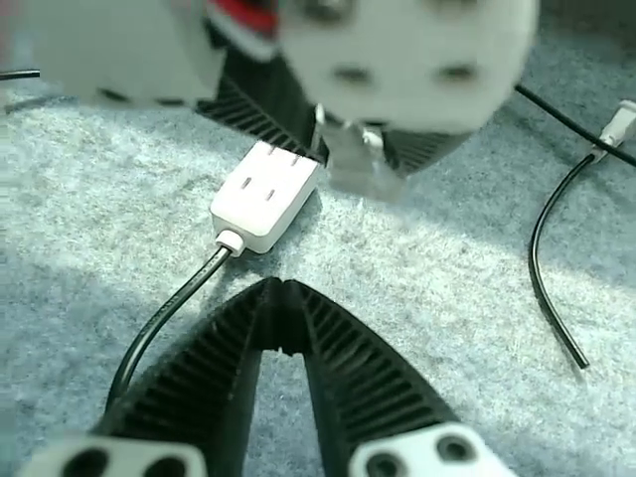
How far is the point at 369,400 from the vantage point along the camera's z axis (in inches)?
3.60

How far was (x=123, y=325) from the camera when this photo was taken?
19.6 centimetres

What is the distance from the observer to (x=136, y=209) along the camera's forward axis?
0.774 feet

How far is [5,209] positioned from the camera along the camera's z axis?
23.1 cm

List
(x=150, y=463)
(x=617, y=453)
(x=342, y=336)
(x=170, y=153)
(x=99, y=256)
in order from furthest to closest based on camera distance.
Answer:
1. (x=170, y=153)
2. (x=99, y=256)
3. (x=617, y=453)
4. (x=342, y=336)
5. (x=150, y=463)

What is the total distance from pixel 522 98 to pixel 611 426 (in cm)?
21.3

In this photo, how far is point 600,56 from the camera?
34.0cm

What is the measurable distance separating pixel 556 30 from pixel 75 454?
41.4 centimetres

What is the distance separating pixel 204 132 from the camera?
27.4 centimetres

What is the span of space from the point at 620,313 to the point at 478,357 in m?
0.07

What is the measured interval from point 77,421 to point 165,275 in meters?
0.07

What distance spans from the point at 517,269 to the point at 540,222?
3.5 centimetres

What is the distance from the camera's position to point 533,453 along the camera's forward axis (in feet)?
0.56

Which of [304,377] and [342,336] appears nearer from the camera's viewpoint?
[342,336]

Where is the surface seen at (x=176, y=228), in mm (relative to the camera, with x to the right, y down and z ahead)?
(-79, -6, 230)

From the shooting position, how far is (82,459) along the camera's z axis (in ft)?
0.24

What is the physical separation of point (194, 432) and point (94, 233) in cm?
17.3

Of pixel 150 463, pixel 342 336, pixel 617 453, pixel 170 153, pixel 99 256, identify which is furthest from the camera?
pixel 170 153

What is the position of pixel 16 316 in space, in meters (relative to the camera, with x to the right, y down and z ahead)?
(-0.136, 0.033, 0.194)

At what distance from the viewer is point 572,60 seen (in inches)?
13.20

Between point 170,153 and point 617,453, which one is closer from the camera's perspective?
point 617,453

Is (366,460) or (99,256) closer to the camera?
(366,460)

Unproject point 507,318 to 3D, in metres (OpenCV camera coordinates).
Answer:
(0.081, 0.036, 0.206)
